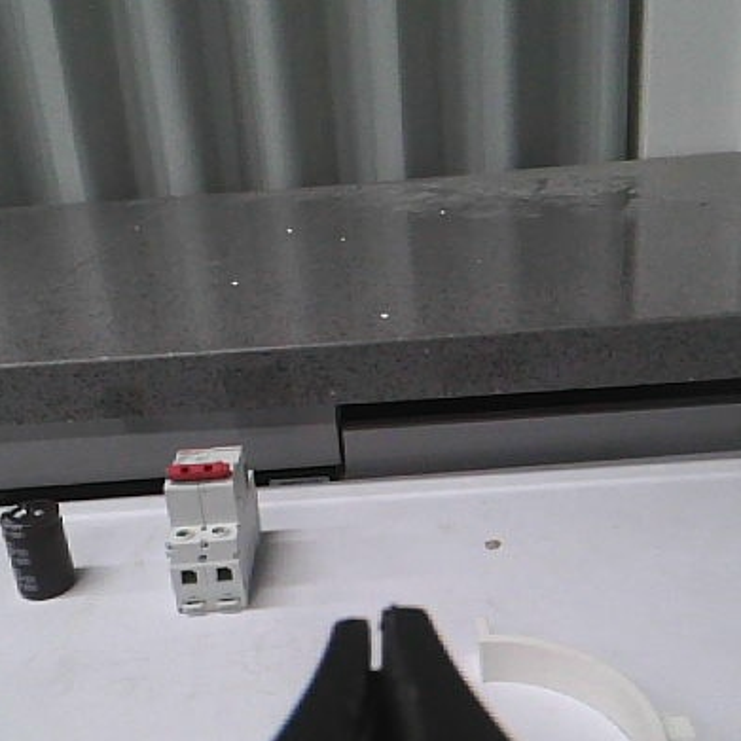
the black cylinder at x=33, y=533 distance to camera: 48cm
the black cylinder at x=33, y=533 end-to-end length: 5cm
